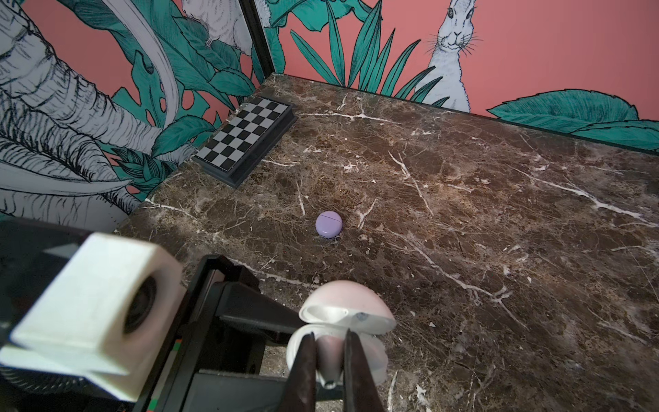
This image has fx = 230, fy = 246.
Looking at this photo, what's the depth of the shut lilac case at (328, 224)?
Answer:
Approximately 41.8 centimeters
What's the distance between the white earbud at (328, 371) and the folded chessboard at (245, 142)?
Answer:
Approximately 52.5 centimeters
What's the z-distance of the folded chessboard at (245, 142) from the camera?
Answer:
Approximately 53.8 centimeters
